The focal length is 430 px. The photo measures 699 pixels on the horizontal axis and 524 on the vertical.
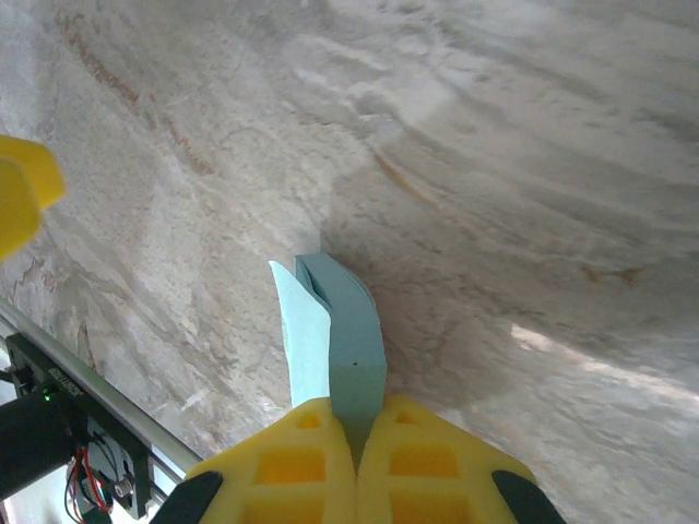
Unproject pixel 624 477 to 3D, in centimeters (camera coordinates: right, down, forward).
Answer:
(7.1, 5.6, 11.0)

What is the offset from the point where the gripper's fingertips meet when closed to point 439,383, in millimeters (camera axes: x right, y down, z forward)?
(27, 3, 42)

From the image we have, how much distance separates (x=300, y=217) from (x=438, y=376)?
70mm

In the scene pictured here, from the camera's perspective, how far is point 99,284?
26.0 centimetres

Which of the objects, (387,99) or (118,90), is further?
(118,90)

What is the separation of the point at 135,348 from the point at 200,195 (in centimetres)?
12.8

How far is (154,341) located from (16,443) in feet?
0.521

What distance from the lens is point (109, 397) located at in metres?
0.293

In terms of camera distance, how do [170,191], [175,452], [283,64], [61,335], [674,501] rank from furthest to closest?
[61,335] → [175,452] → [170,191] → [283,64] → [674,501]

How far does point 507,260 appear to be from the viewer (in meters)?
0.113

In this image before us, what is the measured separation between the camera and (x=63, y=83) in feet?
0.723

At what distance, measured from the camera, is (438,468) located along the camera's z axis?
7.2cm

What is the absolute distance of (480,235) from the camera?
0.378 ft

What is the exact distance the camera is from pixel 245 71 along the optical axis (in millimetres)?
147

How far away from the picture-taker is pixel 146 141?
191 millimetres

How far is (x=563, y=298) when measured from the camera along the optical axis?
10.7cm

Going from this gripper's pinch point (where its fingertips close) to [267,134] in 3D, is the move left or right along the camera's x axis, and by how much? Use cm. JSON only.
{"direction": "left", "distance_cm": 3.1}

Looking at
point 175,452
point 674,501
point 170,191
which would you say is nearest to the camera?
point 674,501

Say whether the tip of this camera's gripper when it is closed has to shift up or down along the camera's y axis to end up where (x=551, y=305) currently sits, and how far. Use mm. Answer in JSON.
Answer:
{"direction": "up", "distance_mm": 24}

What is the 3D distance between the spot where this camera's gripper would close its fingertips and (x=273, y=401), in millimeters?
104

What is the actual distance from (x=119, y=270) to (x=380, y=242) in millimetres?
176

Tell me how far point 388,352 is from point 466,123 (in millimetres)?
76

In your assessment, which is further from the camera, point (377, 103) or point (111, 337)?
point (111, 337)

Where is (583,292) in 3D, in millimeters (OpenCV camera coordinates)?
(57, 7, 104)

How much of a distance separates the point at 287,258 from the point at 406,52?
3.18 inches

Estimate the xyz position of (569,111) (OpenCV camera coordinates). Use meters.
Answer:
(0.049, -0.034, 0.096)
